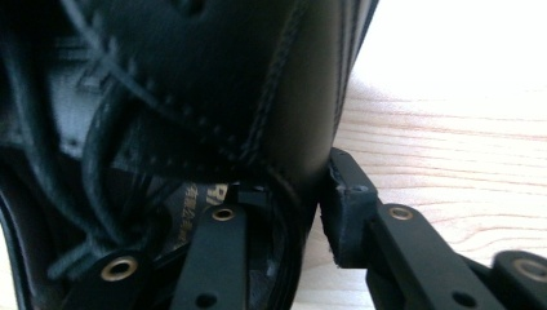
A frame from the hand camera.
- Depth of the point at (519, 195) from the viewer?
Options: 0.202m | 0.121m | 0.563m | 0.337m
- 0.121m
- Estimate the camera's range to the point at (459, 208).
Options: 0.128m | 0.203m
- 0.128m
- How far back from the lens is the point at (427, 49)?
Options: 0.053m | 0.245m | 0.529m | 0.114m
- 0.114m
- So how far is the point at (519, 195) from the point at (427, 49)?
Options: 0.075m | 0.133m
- 0.075m
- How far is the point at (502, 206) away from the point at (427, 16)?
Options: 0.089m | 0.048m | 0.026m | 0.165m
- 0.089m
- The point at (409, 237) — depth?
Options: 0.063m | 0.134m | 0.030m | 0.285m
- 0.063m
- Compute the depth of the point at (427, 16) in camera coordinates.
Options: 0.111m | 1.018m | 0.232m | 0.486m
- 0.111m
